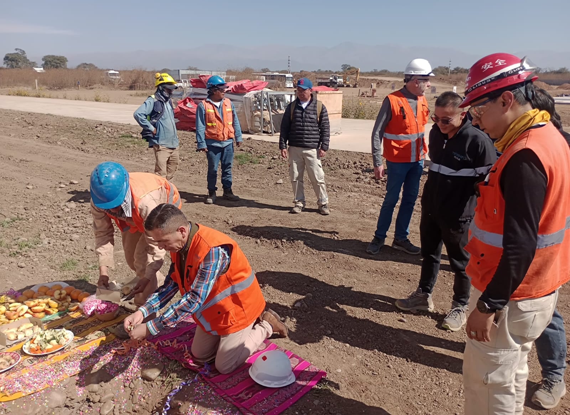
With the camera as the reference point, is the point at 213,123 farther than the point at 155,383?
Yes

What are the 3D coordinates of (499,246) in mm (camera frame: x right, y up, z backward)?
(980, -178, -2020)

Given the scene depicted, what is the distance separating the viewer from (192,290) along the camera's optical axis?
287 cm

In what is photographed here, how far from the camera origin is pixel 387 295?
4508 mm

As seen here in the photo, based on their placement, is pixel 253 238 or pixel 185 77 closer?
pixel 253 238

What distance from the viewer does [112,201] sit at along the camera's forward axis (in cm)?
325

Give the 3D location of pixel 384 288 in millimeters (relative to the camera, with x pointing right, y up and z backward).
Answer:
(1046, -852, -4648)

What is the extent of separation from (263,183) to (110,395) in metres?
6.00

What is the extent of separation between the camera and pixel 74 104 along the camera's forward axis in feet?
78.4

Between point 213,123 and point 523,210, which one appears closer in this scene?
point 523,210

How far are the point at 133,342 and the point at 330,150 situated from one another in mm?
8096

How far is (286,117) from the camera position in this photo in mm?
6848

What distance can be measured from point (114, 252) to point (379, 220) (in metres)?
3.37

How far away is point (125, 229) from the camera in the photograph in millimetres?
3973

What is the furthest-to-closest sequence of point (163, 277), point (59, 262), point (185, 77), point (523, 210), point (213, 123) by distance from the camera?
point (185, 77) > point (213, 123) > point (59, 262) > point (163, 277) > point (523, 210)

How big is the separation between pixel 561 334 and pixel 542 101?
164cm

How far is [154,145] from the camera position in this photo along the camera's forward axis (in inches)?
283

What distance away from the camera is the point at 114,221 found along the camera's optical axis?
386 cm

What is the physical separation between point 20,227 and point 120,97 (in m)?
29.0

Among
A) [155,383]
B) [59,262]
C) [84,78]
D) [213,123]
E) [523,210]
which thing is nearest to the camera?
[523,210]

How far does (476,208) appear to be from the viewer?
7.13 ft

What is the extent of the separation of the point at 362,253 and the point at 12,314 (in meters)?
3.76

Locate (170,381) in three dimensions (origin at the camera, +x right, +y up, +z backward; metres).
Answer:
(-0.85, -1.30, -3.29)
